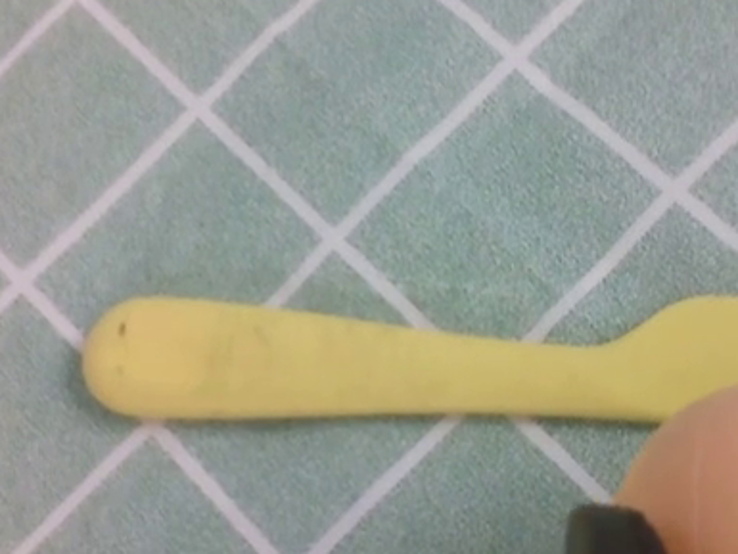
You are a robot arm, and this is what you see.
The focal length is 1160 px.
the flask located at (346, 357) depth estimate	No flask in view.
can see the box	NO.
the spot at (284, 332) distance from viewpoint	22cm.
